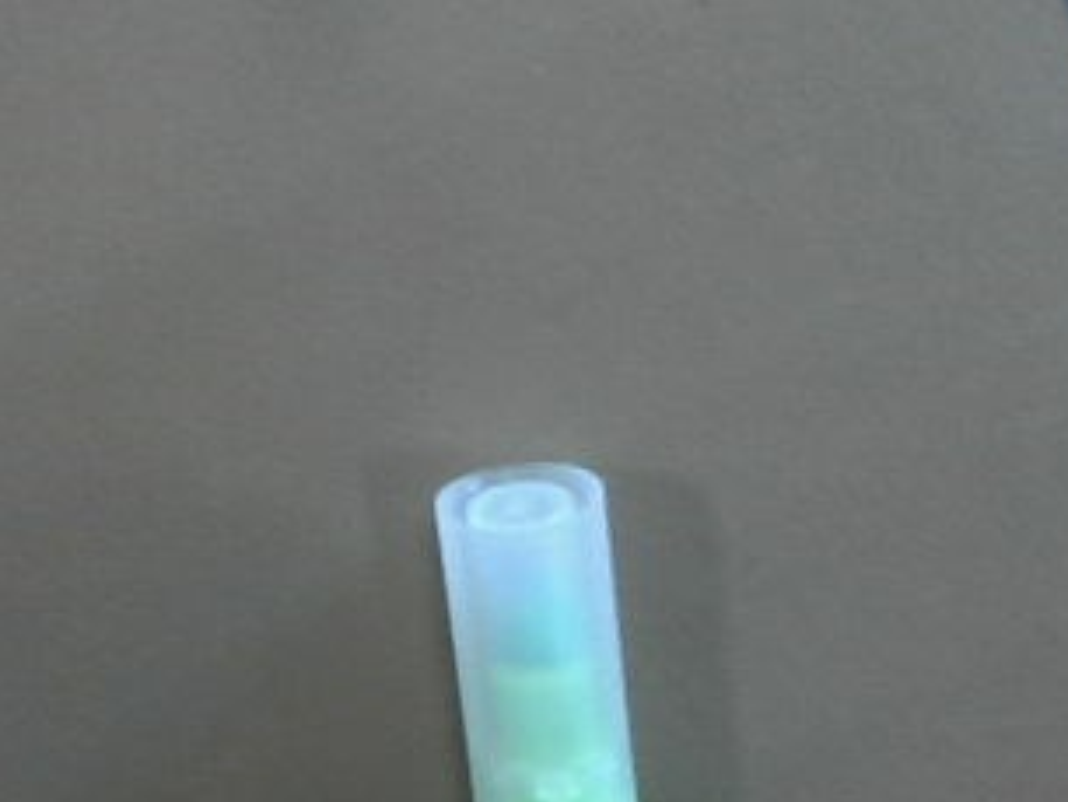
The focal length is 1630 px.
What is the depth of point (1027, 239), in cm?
15.3
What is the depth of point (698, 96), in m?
0.150
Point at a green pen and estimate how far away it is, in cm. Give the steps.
Location: (519, 530)
Opposite edges: (467, 747), (627, 730)
Size in the image = √((627 − 467)² + (747 − 730)²) = 161 px
Actual size ≈ 1.5 cm
Distance from the camera = focal length × actual size ÷ size in the image = 1630 × 1.5 ÷ 161 = 15.2 cm
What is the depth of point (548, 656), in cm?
15.0
